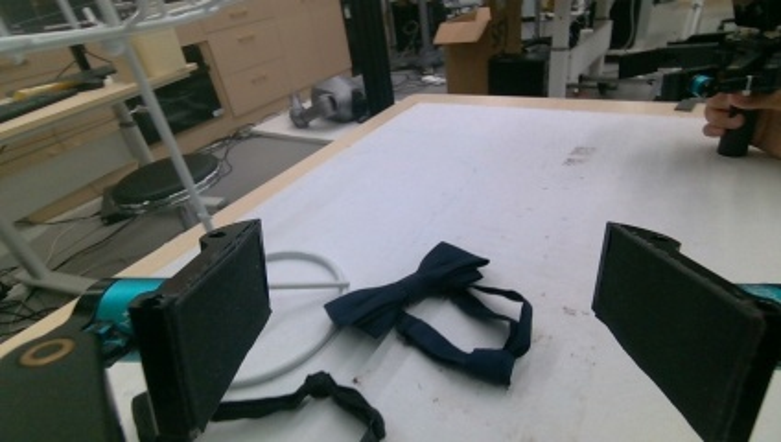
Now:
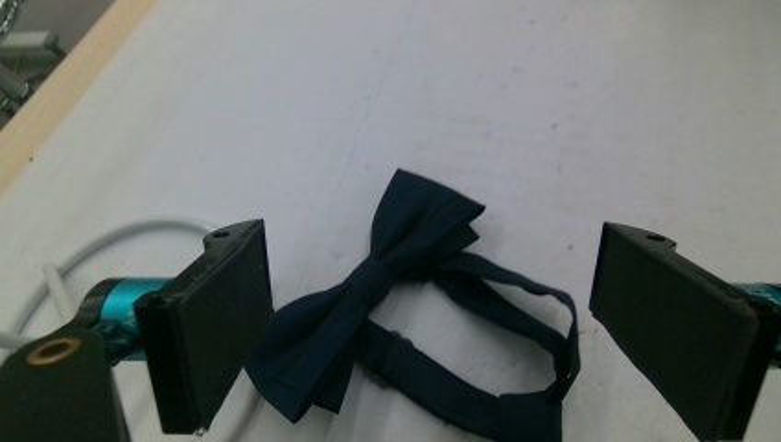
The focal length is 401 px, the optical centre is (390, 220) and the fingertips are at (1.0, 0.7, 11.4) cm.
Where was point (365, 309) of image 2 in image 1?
[403, 296]
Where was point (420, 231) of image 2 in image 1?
[447, 265]
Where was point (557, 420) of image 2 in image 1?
[507, 365]
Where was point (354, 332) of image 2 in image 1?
[391, 303]
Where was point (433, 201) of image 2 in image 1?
[459, 255]
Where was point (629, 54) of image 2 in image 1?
[604, 208]
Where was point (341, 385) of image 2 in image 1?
[381, 327]
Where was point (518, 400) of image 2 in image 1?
[484, 352]
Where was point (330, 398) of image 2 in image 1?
[373, 329]
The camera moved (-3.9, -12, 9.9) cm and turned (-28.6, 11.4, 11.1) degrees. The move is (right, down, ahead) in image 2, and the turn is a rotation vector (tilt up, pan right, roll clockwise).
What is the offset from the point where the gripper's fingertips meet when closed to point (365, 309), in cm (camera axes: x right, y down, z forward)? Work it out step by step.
Same point in image 1: (403, 296)
Lens distortion: small
Corrected for the turn = (403, 296) rotated by (28.6, -11.4, -11.1) degrees = (315, 95)
Disparity in y = 95 − 309 = -214 px
Pixels from centre = 95 − 220 = -125 px
Depth = (focal length × move down − pixels from centre × move ahead) ÷ disparity = (401 × (-12) − (-125) × 9.9) ÷ (-214) = (-4812 − (-1237.5)) ÷ (-214) = -3574.5 ÷ (-214) = 16.7 cm
Right of the camera = (x − centre x) × depth ÷ focal length = (365 − 390) × 16.7 ÷ 401 = -1.0 cm
Down from the camera = (y − centre y) × depth ÷ focal length = (309 − 220) × 16.7 ÷ 401 = 3.7 cm
From the fingertips = (right, down, depth) − fingertips = (-1.0, 3.7, 16.7) − (1.0, 0.7, 11.4) = (-2.0, 3.0, 5.3) cm
Would the fingertips close on that exact spot? no
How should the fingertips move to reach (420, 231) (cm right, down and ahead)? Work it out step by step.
Same point in image 1: (447, 265)
Lens distortion: small
Corrected for the turn = (447, 265) rotated by (28.6, -11.4, -11.1) degrees = (354, 53)
Disparity in y = 53 − 231 = -178 px
Pixels from centre = 53 − 220 = -167 px
Depth = (focal length × move down − pixels from centre × move ahead) ÷ disparity = (401 × (-12) − (-167) × 9.9) ÷ (-178) = (-4812 − (-1653.3)) ÷ (-178) = -3158.7 ÷ (-178) = 17.7 cm
Right of the camera = (x − centre x) × depth ÷ focal length = (420 − 390) × 17.7 ÷ 401 = 1.3 cm
Down from the camera = (y − centre y) × depth ÷ focal length = (231 − 220) × 17.7 ÷ 401 = 0.5 cm
From the fingertips = (right, down, depth) − fingertips = (1.3, 0.5, 17.7) − (1.0, 0.7, 11.4) = (0.3, -0.2, 6.3) cm
Would the fingertips close on that exact spot? no
